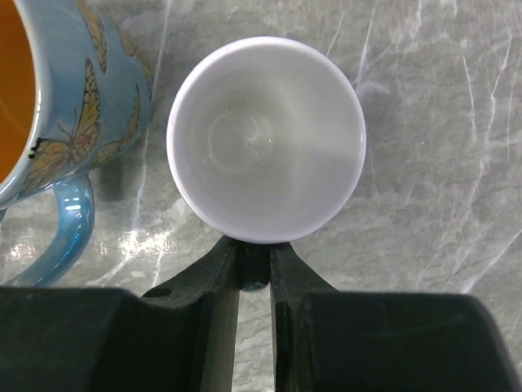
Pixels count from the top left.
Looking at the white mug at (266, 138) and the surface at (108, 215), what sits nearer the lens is the white mug at (266, 138).
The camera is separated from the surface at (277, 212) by 12.6 cm.
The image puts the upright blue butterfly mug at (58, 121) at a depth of 8.5 cm.
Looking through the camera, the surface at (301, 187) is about 13.0 cm away.
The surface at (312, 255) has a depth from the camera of 22.5 cm.
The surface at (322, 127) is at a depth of 12.4 cm.
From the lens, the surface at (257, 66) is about 11.1 cm away.
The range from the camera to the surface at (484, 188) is 22.7 cm.
